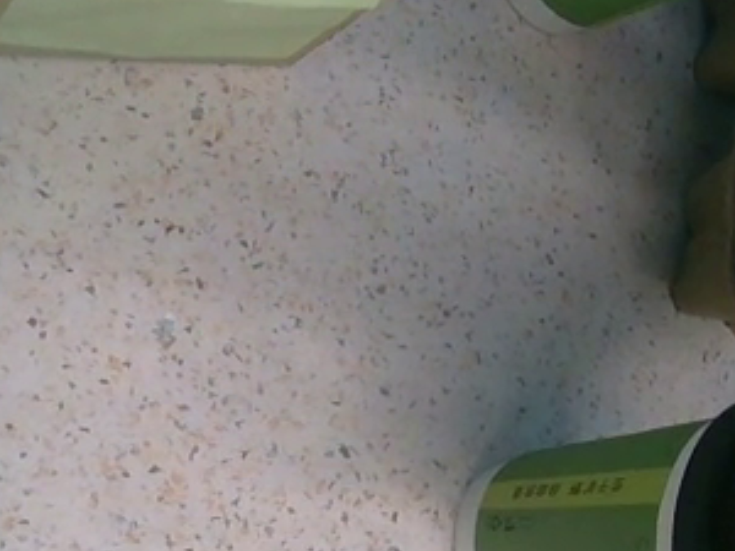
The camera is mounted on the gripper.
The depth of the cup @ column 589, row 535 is 0.27 meters.
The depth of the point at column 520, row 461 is 0.32 meters.
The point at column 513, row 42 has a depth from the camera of 0.39 meters.
